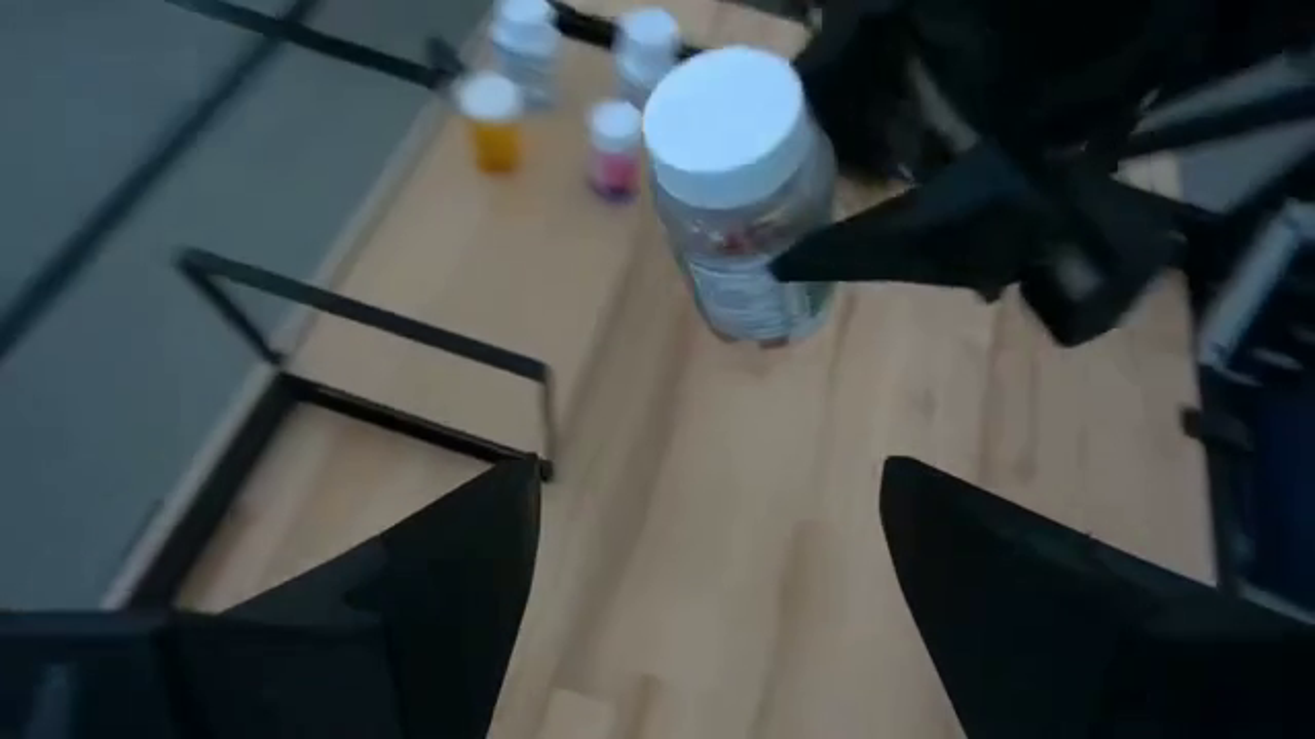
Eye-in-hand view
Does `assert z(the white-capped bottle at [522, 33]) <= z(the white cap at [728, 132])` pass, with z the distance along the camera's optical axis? No.
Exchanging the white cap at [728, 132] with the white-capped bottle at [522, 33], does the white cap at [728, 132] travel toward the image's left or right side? Left.
